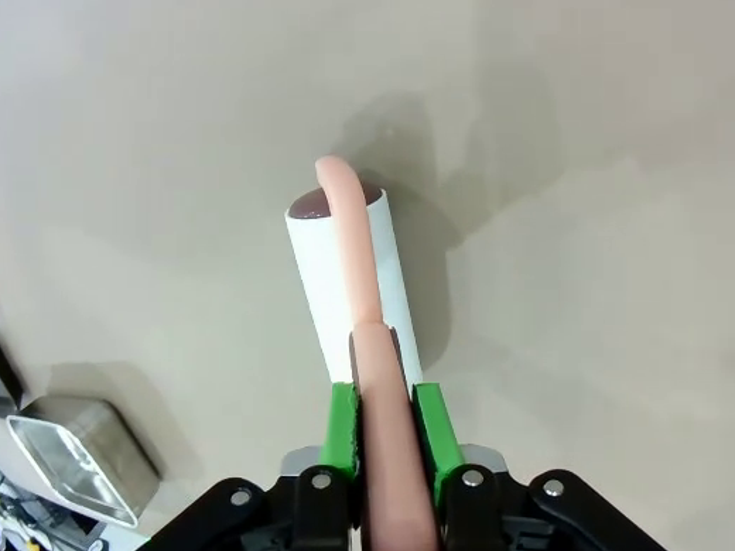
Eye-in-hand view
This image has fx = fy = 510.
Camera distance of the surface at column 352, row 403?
139 millimetres

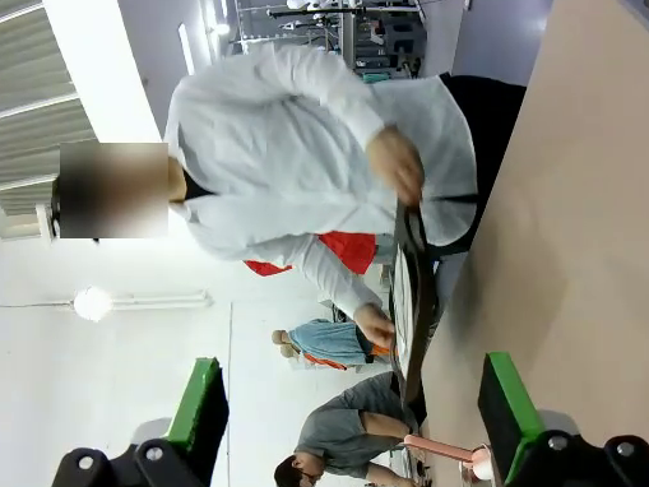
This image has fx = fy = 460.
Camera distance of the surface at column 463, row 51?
3069 millimetres

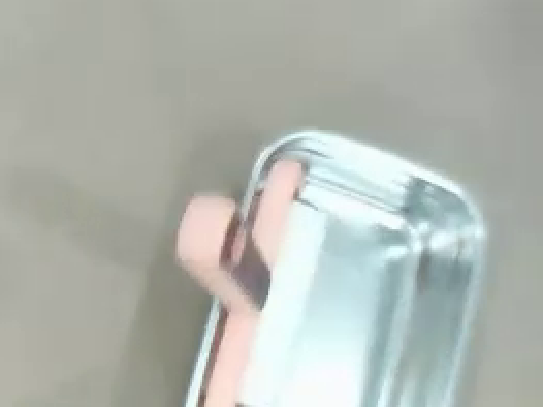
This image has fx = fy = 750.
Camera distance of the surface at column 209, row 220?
229 millimetres

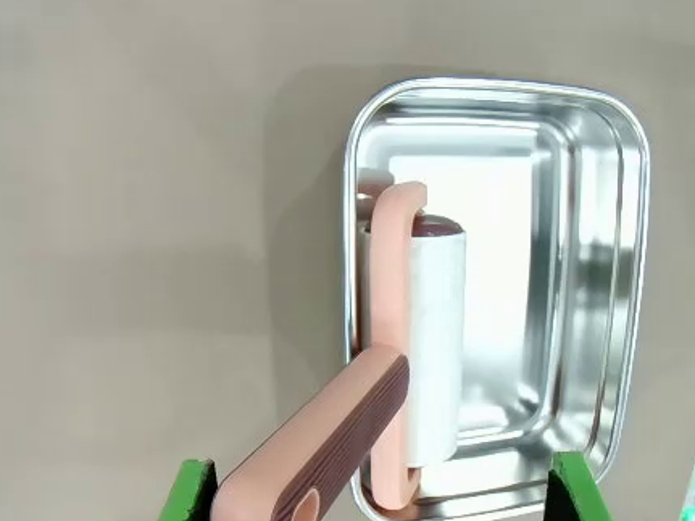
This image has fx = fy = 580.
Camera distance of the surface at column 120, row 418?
262 millimetres

